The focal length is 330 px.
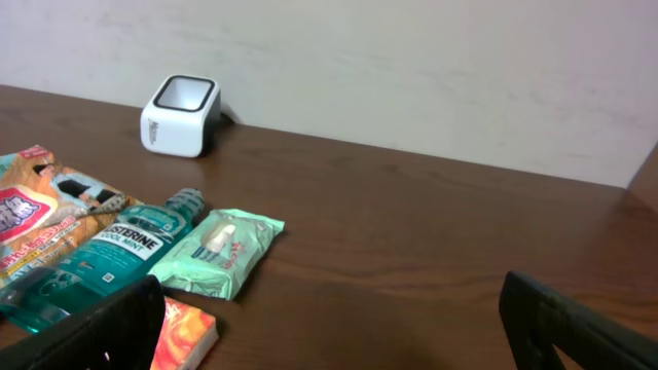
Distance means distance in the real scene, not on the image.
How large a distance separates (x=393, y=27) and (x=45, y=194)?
484mm

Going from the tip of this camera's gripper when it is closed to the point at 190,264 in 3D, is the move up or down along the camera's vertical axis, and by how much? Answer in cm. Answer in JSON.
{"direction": "down", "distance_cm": 2.9}

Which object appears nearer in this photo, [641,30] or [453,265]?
[453,265]

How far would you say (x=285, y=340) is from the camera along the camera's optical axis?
258mm

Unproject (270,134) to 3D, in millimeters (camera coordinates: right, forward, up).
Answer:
(-97, 588, 87)

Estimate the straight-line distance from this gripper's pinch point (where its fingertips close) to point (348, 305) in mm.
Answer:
215

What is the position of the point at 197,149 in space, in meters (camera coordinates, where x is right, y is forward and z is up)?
(-0.178, 0.462, 0.047)

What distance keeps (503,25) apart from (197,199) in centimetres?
49.8

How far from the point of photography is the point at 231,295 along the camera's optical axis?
0.263 m

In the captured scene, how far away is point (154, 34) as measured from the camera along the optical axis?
542 millimetres

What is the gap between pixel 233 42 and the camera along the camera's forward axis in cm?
53.9

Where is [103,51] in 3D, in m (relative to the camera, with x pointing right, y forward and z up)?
(-0.380, 0.563, 0.225)

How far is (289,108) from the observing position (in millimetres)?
585

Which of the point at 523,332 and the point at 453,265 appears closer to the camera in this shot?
the point at 523,332

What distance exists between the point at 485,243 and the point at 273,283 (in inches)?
10.39

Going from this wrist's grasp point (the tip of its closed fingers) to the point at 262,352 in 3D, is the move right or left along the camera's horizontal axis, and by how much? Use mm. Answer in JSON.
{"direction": "left", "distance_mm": 47}

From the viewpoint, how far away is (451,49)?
519mm

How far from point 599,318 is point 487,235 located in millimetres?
384

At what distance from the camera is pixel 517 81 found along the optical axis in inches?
21.04

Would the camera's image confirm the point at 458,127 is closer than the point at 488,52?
No

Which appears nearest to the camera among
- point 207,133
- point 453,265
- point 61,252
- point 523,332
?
point 523,332

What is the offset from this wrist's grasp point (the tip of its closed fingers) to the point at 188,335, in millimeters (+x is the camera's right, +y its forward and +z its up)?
(-93, 131, -69)

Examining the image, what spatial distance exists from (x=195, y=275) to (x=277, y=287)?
0.247ft

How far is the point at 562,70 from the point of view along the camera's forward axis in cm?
52.2

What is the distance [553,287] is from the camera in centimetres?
35.7

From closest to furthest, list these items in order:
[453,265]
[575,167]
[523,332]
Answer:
[523,332], [453,265], [575,167]

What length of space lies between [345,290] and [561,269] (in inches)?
10.54
